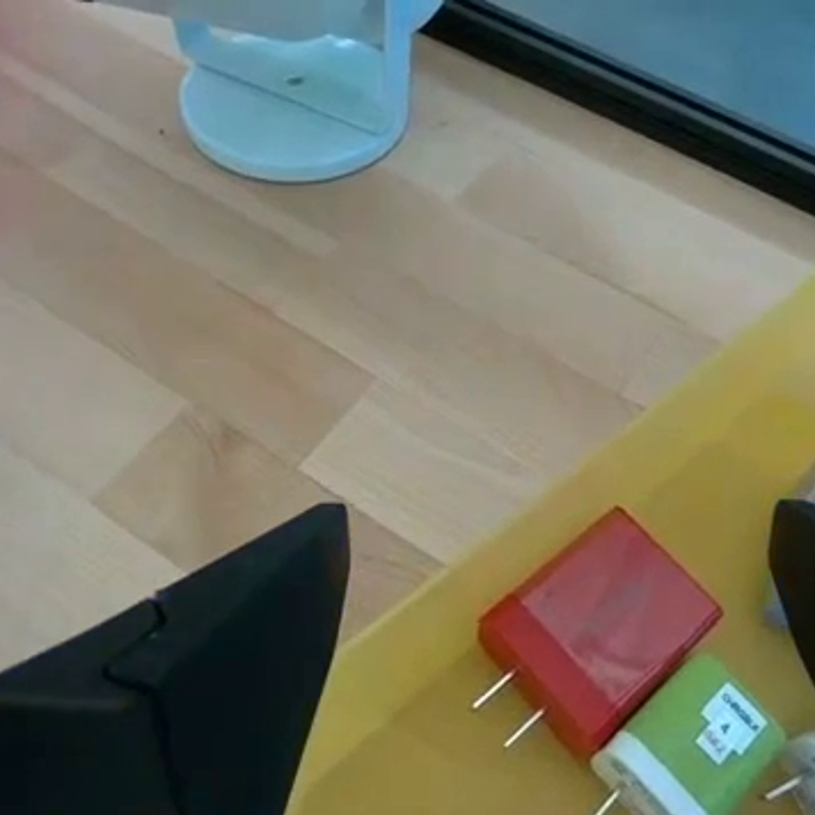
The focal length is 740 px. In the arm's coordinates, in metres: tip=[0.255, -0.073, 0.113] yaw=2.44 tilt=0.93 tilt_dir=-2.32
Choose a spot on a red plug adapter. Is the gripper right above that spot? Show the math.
Red plug adapter: pixel (587, 637)
Spot straight below the gripper: (508, 712)
Offset right in the picture ≈ 0.019 m
Offset up in the picture ≈ 0.015 m
Picture right, in the arm's axes = (cos(yaw), sin(yaw)) = (cos(2.44), sin(2.44)) = (-0.764, 0.645)
Picture up, in the arm's axes = (-sin(yaw), cos(yaw)) = (-0.645, -0.764)
Move = offset right × picture right + offset up × picture up = 0.019 × (-0.764, 0.645) + 0.015 × (-0.645, -0.764) = (-0.024, 0.001) m
Target = tip + move = (0.255, -0.073) + (-0.024, 0.001) = (0.231, -0.072) m
Length of the move = √((-0.024)² + 0.001²) = 0.024 m
Lined up (within 0.02 m)? 0.024 ≥ 0.02, so no
